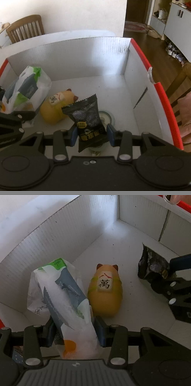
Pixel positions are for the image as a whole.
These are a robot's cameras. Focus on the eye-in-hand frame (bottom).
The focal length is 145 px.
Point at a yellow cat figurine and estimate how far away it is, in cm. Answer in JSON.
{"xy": [105, 291], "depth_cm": 17.2}
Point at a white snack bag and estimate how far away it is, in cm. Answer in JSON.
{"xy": [58, 299], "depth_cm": 12.7}
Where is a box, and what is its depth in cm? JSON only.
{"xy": [58, 219], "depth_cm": 17.4}
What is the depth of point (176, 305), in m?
0.094
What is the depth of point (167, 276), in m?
0.151
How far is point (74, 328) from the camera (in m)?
0.118
